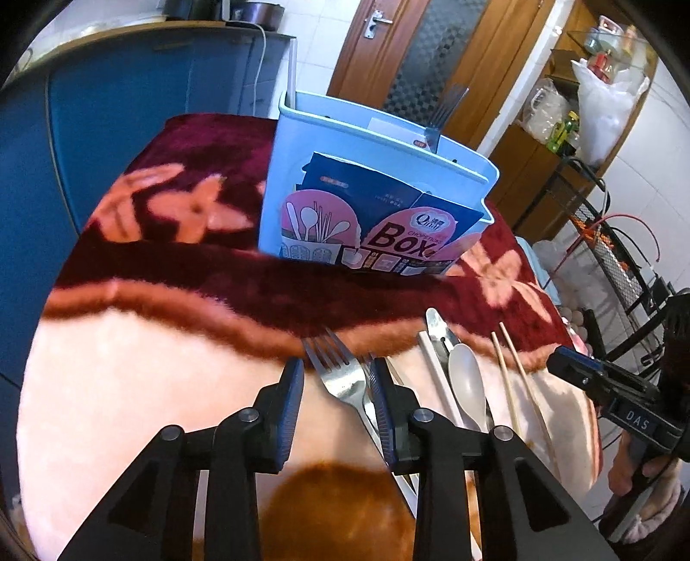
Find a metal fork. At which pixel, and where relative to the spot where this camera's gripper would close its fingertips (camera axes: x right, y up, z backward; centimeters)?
(340, 375), offset (0.1, -1.0, -1.5)

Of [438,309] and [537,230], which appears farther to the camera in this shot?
[537,230]

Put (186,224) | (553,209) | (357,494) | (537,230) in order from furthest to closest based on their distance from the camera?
(537,230), (553,209), (186,224), (357,494)

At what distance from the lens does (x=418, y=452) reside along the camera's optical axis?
0.06 meters

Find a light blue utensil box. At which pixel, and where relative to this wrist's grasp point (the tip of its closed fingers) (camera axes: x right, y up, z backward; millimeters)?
(379, 181), offset (22, 97, -4)

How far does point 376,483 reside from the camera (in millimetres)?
122

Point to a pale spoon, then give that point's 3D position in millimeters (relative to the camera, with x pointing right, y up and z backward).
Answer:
[465,384], at (89, -63, -166)

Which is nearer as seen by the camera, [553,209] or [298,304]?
[298,304]

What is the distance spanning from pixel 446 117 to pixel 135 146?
2.349 feet

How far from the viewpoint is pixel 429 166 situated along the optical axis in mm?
142

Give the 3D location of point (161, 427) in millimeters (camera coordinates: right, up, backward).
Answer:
(-94, -70, -106)

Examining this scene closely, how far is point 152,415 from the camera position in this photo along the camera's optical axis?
107 millimetres

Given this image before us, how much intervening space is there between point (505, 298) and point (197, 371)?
29.9cm

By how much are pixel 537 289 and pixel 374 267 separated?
0.28 meters

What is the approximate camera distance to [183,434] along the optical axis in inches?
2.73

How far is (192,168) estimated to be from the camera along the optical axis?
9.21 inches

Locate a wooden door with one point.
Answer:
(422,52)

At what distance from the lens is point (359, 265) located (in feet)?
0.67

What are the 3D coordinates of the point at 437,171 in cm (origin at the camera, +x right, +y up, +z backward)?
(6.1, 7.7, -14.5)

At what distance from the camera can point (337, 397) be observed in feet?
0.46

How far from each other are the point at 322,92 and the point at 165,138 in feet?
4.00
